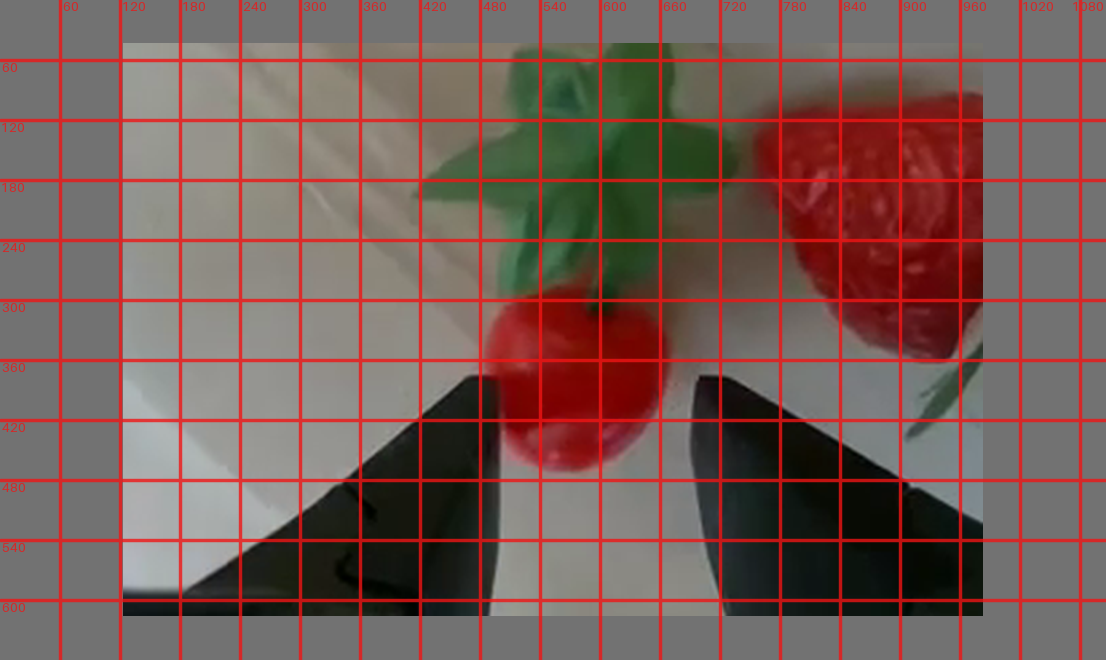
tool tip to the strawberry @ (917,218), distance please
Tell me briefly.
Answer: It measures 4.3 centimeters.
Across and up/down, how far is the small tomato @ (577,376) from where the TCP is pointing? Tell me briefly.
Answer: 0.5 centimeters to the left and 0.4 centimeters up, then it's aligned.
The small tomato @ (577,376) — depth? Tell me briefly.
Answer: Close to 11.2 centimeters.
